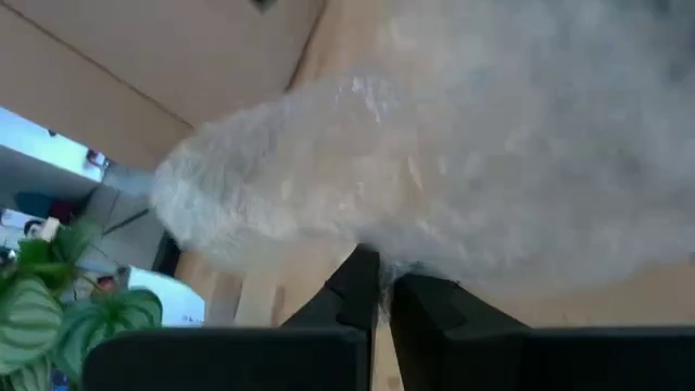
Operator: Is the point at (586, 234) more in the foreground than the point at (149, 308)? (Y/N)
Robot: Y
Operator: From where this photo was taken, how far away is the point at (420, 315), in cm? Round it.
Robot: approx. 7 centimeters
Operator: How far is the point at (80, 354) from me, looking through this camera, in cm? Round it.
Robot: approx. 21 centimeters
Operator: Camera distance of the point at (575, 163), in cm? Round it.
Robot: approx. 13 centimeters
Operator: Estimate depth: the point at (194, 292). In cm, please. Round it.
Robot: approx. 33 centimeters
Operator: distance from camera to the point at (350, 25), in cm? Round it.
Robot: approx. 33 centimeters
